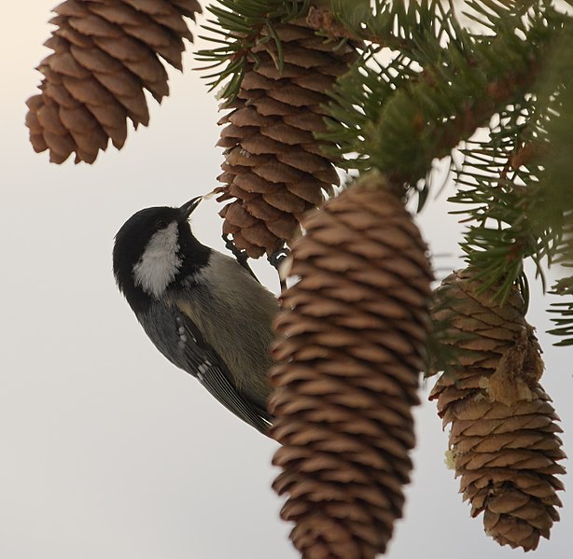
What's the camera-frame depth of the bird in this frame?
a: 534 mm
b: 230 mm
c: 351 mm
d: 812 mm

c

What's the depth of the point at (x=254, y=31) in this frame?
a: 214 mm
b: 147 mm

a

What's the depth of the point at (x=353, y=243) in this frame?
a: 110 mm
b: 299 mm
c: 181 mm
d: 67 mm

c

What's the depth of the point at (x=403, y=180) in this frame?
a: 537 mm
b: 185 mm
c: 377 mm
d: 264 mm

b

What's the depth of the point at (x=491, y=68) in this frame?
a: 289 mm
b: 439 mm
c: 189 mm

c

